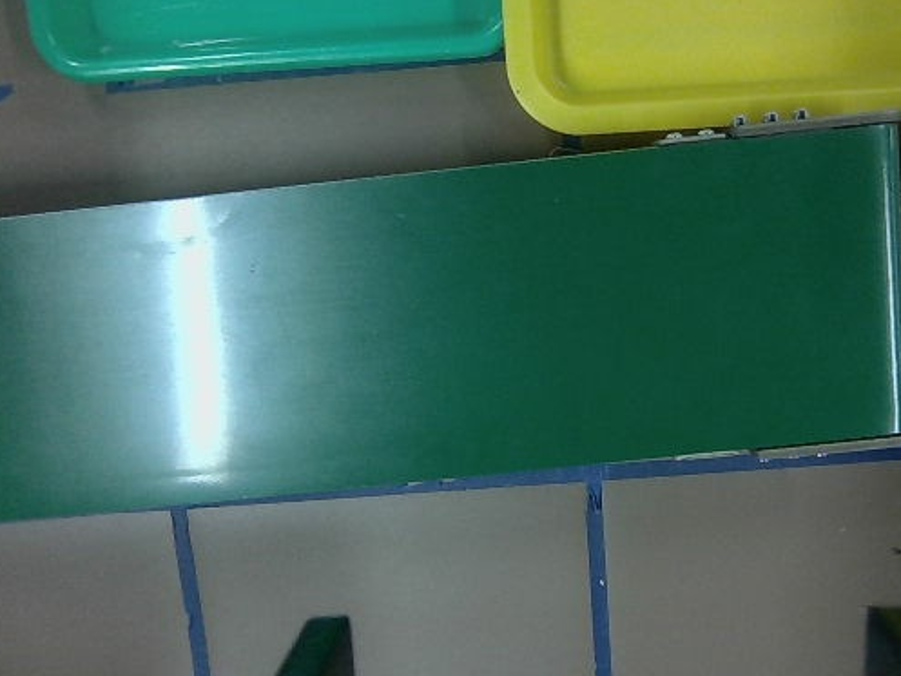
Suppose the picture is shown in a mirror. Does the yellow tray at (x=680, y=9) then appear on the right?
no
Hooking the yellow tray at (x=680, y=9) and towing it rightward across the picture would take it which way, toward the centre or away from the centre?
away from the centre
